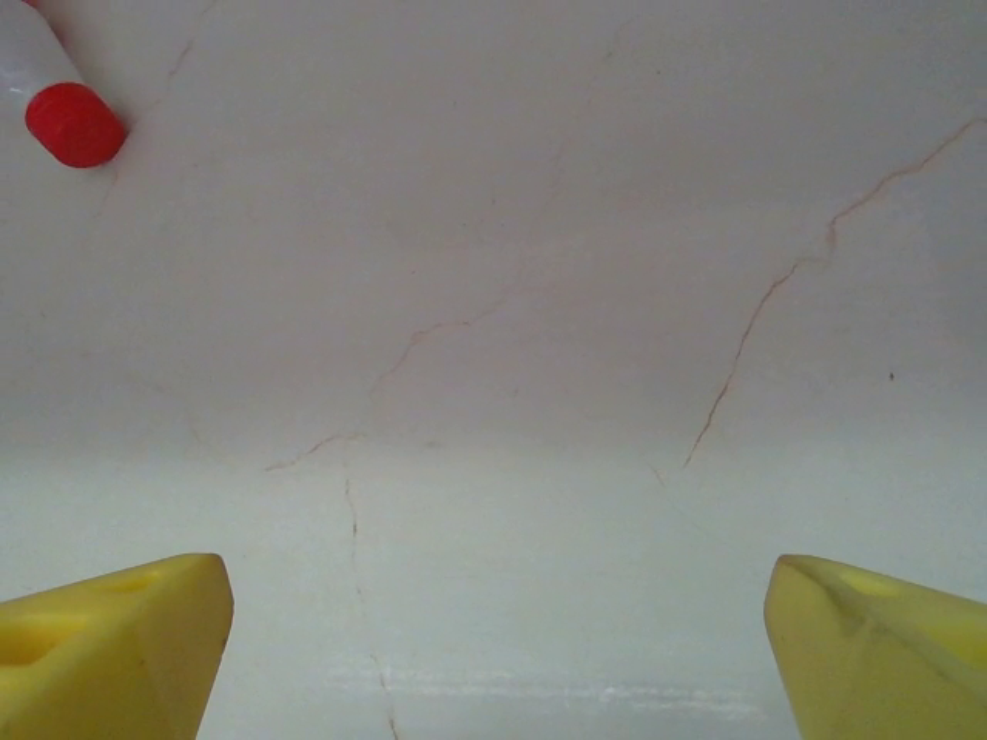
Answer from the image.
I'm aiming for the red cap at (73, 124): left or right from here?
Left
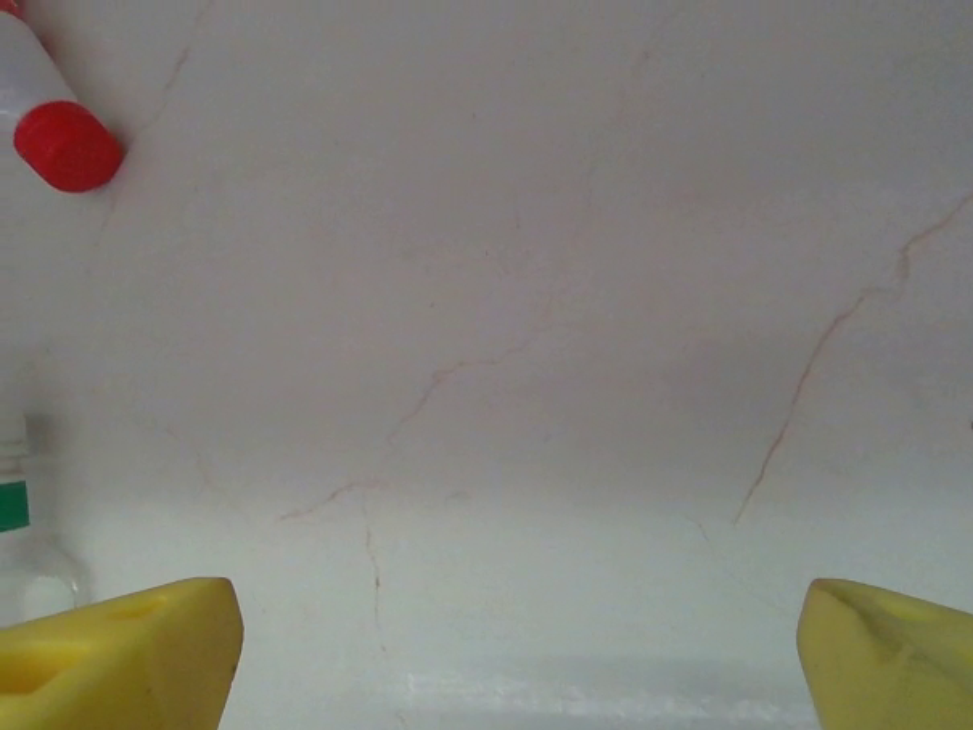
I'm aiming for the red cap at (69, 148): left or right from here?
Left
